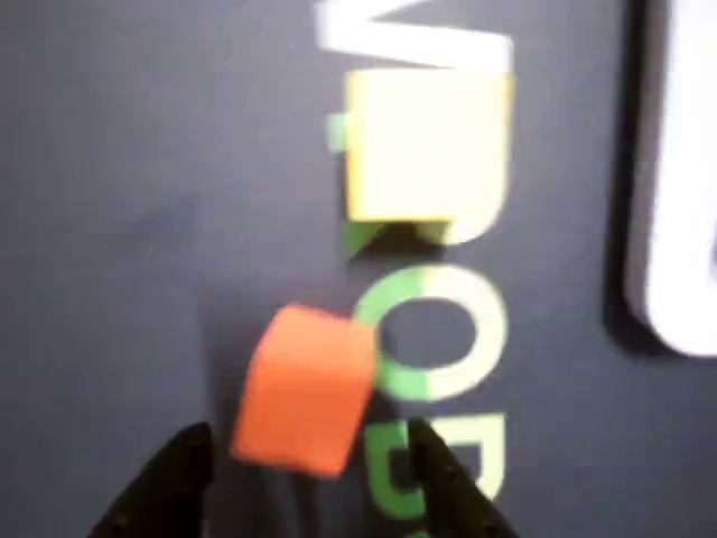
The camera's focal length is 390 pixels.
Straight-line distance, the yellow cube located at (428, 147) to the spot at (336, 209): 1.5 inches.
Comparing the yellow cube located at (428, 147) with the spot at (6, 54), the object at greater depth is the spot at (6, 54).
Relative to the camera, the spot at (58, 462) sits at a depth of 5.0 inches.
